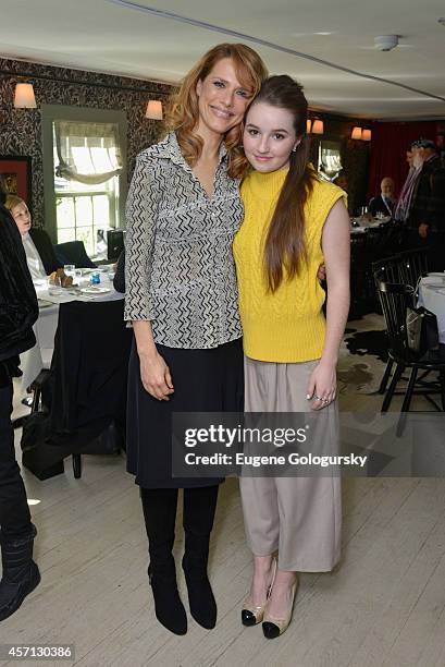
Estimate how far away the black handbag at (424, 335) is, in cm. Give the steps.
Opposite edges: (422, 308), (422, 355)
Actual span ≈ 25.8 cm
Apparent span = 355 − 308 = 47 px
Focal length ≈ 720 px
Distance = focal length × actual span ÷ apparent span = 720 × 25.8 ÷ 47 = 395.2 cm
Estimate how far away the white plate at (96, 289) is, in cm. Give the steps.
Opposite edges: (81, 289), (111, 291)
Actual span ≈ 19.4 cm
Apparent span = √((111 − 81)² + (291 − 289)²) = 30 px
Distance = focal length × actual span ÷ apparent span = 720 × 19.4 ÷ 30 = 465.6 cm
